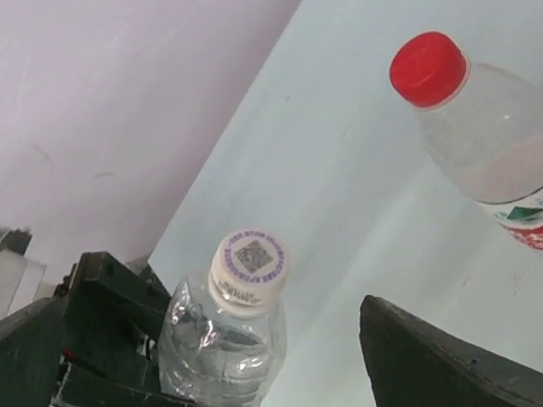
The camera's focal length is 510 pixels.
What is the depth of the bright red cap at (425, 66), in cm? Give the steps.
True size ≈ 3.2 cm
Edge pixels: (404, 45), (452, 93)
Apparent size = √((452 − 404)² + (93 − 45)²) = 68 px
Depth = focal length × true size / apparent size = 510 × 3.2 / 68 = 24.0 cm
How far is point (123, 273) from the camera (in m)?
0.320
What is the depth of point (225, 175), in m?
0.759
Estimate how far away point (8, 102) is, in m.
0.709
